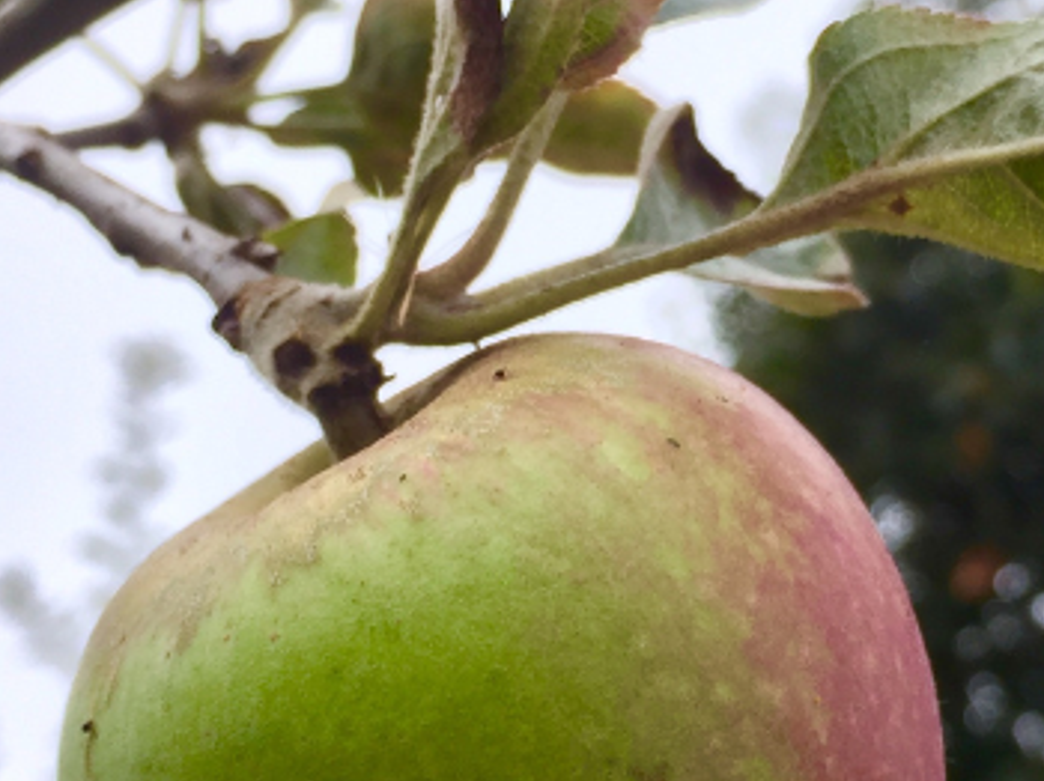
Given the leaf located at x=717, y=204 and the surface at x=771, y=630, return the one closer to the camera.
The surface at x=771, y=630
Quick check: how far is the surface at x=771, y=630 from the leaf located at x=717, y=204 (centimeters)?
5.0 cm
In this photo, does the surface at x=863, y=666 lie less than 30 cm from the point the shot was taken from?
Yes
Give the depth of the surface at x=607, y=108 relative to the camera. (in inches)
9.7 in
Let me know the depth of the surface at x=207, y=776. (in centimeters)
17.4 cm
